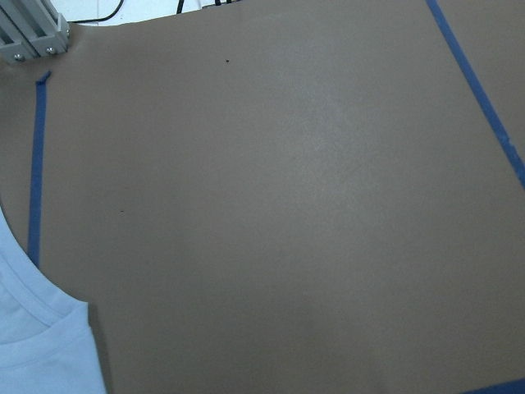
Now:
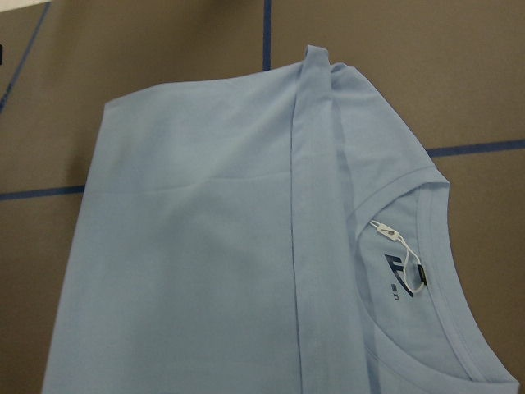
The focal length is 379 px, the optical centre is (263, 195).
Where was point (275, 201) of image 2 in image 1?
out of view
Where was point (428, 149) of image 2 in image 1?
out of view
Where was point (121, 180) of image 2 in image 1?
out of view
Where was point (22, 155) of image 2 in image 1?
out of view
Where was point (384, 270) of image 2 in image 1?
out of view
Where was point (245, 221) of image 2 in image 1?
out of view
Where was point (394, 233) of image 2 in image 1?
out of view
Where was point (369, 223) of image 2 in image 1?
out of view
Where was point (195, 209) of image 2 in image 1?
out of view
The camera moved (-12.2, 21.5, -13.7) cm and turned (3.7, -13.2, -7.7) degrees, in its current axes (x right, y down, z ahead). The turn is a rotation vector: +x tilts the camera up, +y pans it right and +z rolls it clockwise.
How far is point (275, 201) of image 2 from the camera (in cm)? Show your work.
In image 1: out of view, so can't triangulate
Depth ≈ 37.3 cm
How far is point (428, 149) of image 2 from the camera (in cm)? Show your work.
In image 1: out of view, so can't triangulate
Depth ≈ 36.5 cm
